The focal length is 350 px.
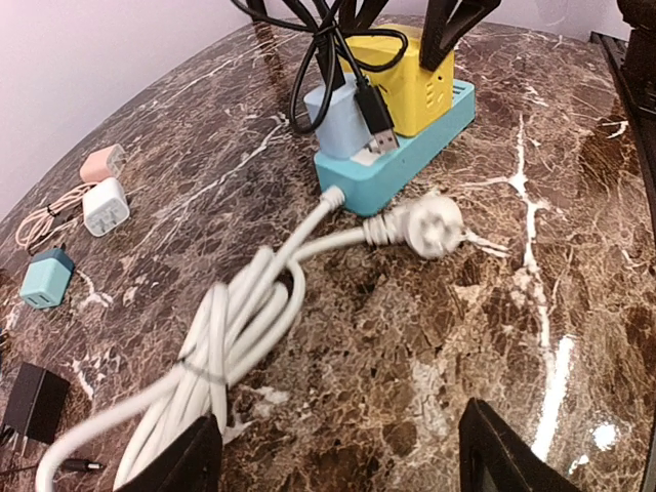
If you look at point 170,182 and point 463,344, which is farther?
point 170,182

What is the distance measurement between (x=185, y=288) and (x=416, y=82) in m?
0.198

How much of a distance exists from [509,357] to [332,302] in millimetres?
100

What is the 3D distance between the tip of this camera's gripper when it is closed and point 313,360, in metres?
0.082

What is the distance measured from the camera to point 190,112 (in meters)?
0.402

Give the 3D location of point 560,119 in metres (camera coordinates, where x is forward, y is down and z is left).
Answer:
(0.260, -0.119, -0.224)

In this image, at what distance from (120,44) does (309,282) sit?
1.939ft

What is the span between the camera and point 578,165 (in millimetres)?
220

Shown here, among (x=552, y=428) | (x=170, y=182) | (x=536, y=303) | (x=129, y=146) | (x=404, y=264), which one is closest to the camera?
(x=552, y=428)

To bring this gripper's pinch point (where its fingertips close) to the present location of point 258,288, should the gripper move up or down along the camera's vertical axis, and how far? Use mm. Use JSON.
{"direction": "up", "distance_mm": 33}

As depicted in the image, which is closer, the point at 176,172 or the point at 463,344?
the point at 463,344

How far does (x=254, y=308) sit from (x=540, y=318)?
0.501ft

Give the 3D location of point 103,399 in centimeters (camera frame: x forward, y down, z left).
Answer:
(17.8, 9.5, 13.6)

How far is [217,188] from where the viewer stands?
28.3cm

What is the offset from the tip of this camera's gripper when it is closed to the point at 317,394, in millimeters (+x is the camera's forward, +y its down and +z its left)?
(70, 18, 4)

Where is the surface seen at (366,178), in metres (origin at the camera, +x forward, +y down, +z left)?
(0.206, -0.041, -0.028)

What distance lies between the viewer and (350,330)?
0.181m

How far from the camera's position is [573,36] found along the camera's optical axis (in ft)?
1.423

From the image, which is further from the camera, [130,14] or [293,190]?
[130,14]

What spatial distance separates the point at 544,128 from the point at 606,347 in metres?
0.202

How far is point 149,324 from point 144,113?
1.231 ft

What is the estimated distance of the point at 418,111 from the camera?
0.208m

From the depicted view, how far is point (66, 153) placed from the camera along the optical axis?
47.1 cm

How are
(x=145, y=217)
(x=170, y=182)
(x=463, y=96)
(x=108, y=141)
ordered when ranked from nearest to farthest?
1. (x=463, y=96)
2. (x=145, y=217)
3. (x=170, y=182)
4. (x=108, y=141)

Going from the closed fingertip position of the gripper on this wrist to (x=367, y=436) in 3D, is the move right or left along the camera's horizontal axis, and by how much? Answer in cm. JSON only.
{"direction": "right", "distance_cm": 1.9}

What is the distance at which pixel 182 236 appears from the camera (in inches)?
9.99

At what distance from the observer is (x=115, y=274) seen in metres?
0.244
